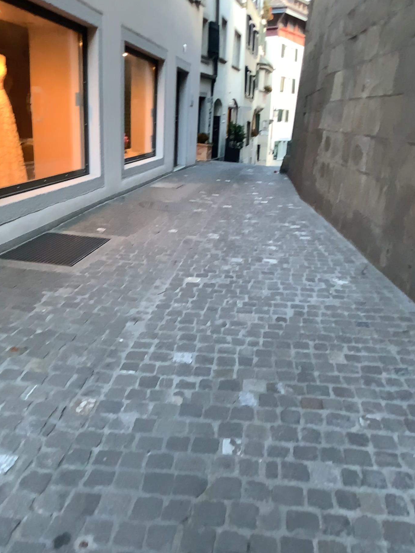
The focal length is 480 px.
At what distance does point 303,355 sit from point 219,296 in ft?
2.89

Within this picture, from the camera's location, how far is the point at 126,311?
295 cm

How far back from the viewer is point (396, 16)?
4.04 m

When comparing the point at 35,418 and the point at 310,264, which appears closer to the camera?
the point at 35,418

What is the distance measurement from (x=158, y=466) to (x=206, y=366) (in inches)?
28.2

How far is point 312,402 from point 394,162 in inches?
102

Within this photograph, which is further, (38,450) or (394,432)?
(394,432)

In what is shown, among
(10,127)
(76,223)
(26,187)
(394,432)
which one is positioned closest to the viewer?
(394,432)

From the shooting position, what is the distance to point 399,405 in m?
2.08

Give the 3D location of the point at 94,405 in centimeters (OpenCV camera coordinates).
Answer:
(-48, 54, 205)

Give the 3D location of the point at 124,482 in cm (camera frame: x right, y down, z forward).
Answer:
(-28, 70, 164)

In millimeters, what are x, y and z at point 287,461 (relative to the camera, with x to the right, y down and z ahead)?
(287, 662, 1733)

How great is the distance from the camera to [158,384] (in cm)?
221

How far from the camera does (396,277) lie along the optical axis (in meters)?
3.62

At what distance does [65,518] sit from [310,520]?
0.76 metres

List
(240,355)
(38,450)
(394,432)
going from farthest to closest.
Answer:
1. (240,355)
2. (394,432)
3. (38,450)

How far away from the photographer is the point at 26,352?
242cm

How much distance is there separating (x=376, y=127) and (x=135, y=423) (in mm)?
3572

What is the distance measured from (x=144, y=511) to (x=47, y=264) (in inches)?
99.2

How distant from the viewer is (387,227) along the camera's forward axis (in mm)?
3913

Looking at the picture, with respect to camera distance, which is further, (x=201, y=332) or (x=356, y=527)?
(x=201, y=332)

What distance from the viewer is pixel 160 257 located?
3979mm

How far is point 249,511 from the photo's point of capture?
59.9 inches
